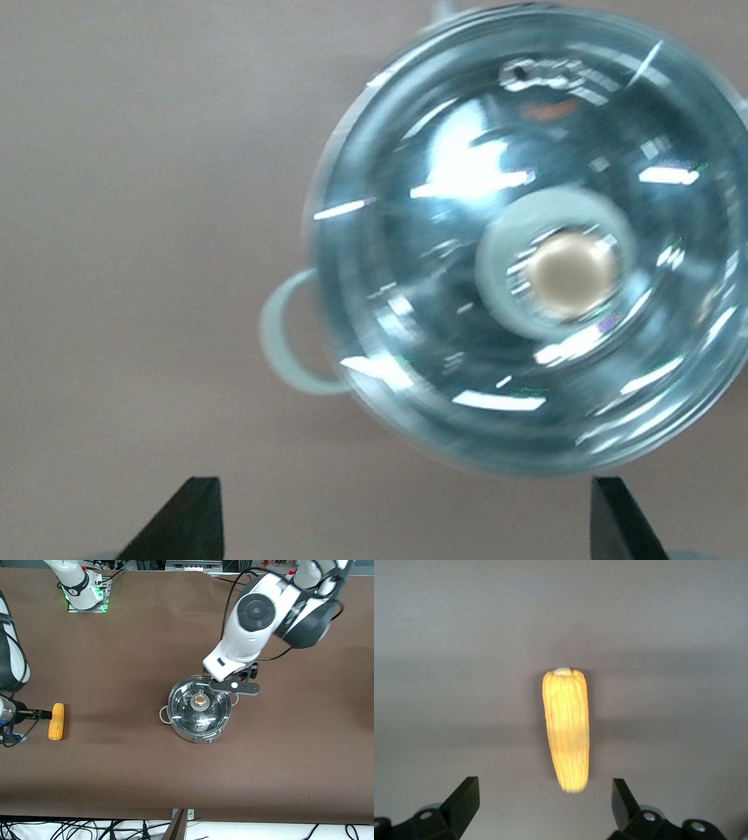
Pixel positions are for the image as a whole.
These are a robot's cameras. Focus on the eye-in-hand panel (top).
gripper to the pot at x=549, y=240: go left or go right? Reply in plain English.
Easy: right.
Depth of the pot at x=549, y=240 from the viewer? Reply in plain English.
Looks like 26.6 cm.
